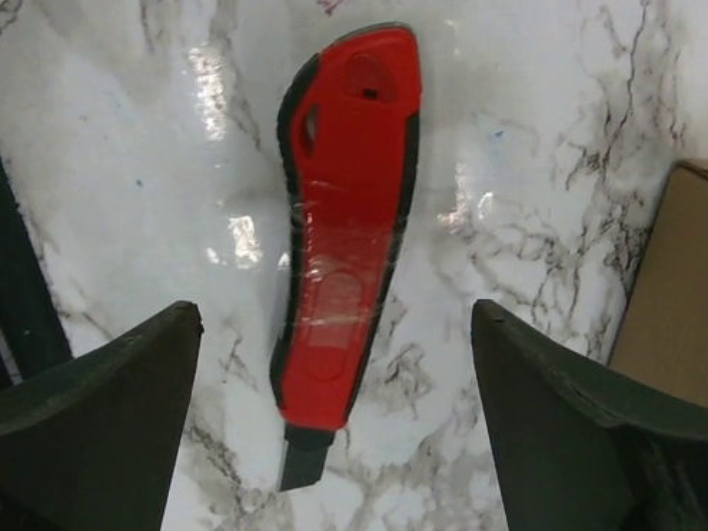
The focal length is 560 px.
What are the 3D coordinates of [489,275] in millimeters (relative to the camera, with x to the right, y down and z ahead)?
(47, 3, 196)

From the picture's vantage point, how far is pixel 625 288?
19.9 cm

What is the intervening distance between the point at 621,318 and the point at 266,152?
14.0cm

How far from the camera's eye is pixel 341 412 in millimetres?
206

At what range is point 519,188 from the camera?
181 mm

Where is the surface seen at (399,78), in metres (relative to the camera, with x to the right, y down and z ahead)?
(0.012, -0.049, 0.143)

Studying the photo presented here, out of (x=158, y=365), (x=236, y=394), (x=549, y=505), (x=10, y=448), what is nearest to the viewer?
(x=10, y=448)

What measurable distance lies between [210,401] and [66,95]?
0.400 feet

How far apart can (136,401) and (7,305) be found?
125mm

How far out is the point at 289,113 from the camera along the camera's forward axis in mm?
150

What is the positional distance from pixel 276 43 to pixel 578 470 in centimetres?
13.3

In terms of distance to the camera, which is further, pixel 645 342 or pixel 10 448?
pixel 645 342

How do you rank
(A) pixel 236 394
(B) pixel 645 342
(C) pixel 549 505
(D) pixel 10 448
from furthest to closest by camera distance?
1. (A) pixel 236 394
2. (B) pixel 645 342
3. (C) pixel 549 505
4. (D) pixel 10 448

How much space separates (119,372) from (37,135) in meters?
0.11

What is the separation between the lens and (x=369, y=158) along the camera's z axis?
154mm

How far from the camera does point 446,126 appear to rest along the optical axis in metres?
0.17

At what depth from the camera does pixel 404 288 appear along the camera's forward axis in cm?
19.8

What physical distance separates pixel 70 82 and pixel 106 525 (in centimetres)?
12.6

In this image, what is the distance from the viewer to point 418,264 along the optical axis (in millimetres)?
194

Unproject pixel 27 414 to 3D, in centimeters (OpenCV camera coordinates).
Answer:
(-4.8, 2.2, 8.2)

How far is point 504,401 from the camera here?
122mm

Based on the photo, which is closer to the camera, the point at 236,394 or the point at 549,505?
the point at 549,505

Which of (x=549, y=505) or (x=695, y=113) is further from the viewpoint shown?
(x=695, y=113)
